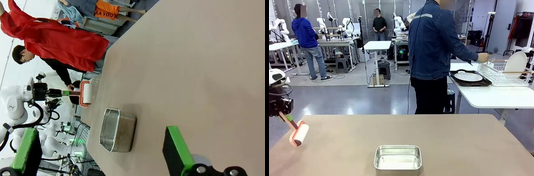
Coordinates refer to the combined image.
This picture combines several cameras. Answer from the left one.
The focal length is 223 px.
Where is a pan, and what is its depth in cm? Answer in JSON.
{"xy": [117, 131], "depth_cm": 57.8}
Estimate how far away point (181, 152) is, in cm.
10.8
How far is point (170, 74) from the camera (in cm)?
48.6
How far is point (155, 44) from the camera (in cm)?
61.5
